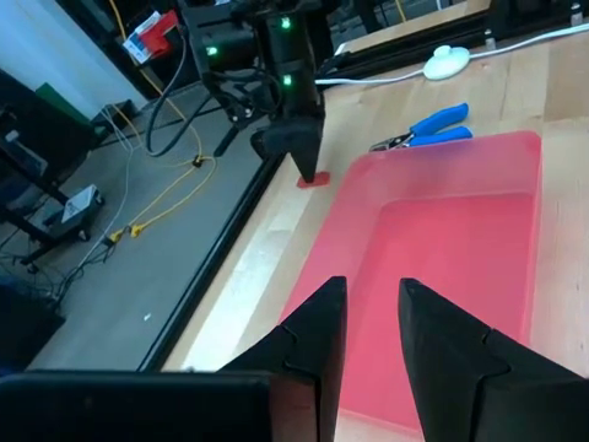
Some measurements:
3D distance between point (16, 158) and point (234, 181) (meters):
1.890
Euclidean distance point (426, 422) to point (540, 268) (meters):
0.297
farther of point (458, 214) and point (426, 422):
point (458, 214)
point (16, 158) depth from viewpoint (meters):
3.323
point (234, 181) or point (327, 318) in front:
point (327, 318)
farther one between point (540, 268) and point (444, 235):
point (444, 235)
point (444, 235) to point (458, 214) straight line (meters):
0.028
